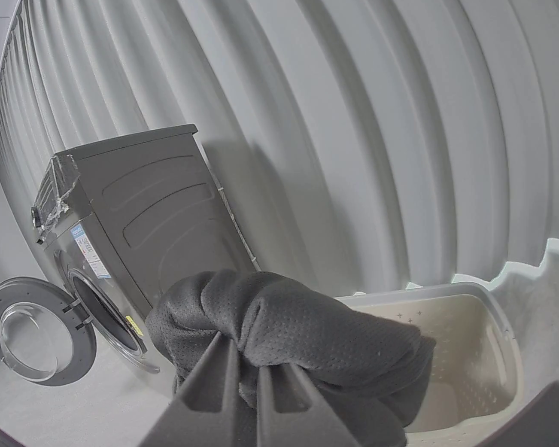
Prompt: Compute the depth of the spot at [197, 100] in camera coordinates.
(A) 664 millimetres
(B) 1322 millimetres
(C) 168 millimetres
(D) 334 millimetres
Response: (A)

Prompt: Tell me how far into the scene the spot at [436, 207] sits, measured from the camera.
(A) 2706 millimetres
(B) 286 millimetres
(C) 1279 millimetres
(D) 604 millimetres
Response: (D)

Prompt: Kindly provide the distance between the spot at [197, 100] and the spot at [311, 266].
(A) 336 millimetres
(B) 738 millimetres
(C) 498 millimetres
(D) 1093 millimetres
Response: (B)

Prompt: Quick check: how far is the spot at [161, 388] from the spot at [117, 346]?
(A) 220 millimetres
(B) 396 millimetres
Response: (A)

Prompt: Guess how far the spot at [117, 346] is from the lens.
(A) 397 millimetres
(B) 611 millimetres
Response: (B)

